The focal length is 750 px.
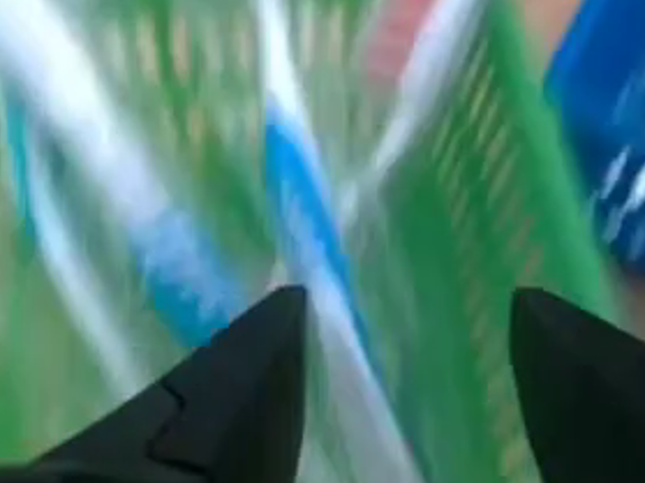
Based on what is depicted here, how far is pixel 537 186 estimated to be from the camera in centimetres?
13.0

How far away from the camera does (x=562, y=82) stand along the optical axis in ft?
0.45

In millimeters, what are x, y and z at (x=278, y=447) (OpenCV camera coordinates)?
(-5, 23, 86)

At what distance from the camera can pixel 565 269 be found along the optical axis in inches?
4.85

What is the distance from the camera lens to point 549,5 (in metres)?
0.22

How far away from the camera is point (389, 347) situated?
0.516 feet

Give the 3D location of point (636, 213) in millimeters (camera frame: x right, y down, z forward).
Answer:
(70, -6, 163)

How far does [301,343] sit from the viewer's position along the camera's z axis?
10.1 centimetres

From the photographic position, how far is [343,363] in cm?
11.7

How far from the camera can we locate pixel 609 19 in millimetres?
158

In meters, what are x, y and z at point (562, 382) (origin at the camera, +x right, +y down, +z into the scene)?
(0.028, 0.016, 0.087)

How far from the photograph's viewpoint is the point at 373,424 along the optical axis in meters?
0.12

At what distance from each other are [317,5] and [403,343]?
2.96 inches

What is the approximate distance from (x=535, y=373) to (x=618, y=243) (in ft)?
0.30

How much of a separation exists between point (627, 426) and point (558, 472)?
0.069 feet

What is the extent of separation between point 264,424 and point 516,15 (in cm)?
10.0
